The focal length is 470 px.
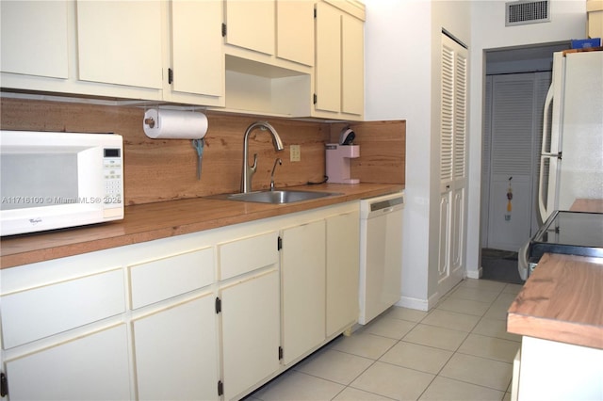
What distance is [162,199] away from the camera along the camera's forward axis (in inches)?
91.1

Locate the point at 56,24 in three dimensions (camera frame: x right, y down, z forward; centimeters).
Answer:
(-79, -57, 152)

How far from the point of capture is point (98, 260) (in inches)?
54.8

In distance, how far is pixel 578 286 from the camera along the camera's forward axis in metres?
1.00

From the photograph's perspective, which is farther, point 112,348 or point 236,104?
point 236,104

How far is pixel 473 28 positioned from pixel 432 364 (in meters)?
2.92

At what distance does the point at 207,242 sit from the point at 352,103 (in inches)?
76.4

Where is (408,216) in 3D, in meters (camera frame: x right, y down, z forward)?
(0.77, 0.12, 3.41)

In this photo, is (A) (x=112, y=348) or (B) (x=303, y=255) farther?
(B) (x=303, y=255)

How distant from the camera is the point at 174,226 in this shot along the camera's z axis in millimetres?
1607

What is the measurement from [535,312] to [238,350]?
4.41 feet

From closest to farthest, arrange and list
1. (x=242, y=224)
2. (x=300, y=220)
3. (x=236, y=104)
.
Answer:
(x=242, y=224) → (x=300, y=220) → (x=236, y=104)

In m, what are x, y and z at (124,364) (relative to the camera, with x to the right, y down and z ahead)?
(-0.56, 0.52, 1.48)

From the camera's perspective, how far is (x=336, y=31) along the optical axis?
10.1 ft

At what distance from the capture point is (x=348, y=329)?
2848mm

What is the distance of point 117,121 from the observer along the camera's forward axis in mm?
2102

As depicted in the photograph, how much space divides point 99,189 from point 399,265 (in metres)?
2.32

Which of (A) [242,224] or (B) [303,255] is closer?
(A) [242,224]

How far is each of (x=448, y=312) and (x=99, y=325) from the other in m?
2.55

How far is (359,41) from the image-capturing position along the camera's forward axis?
3398mm

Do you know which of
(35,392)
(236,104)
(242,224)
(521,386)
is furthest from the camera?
(236,104)

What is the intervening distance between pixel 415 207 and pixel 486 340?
1.00 meters

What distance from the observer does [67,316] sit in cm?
132
